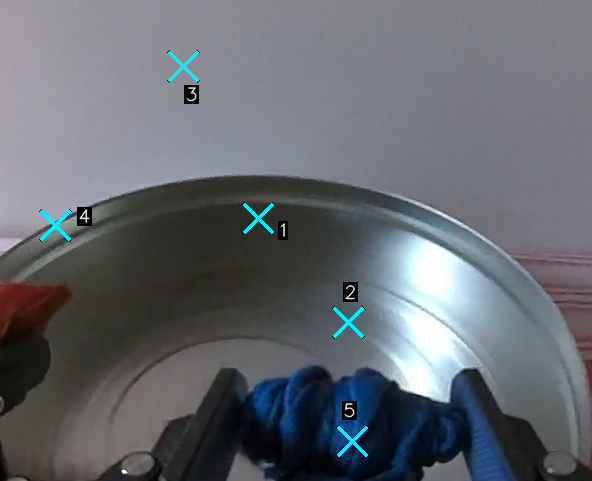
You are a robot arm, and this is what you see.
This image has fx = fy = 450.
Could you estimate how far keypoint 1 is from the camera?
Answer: Depth: 9 inches.
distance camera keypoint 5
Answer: The camera is 3 inches from keypoint 5.
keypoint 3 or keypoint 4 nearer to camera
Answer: I'd say keypoint 4.
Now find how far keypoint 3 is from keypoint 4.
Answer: Somewhere around 5 inches.
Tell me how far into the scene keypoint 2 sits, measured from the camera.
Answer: 8 inches or so.
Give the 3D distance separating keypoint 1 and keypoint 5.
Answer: I'd say 6 inches.
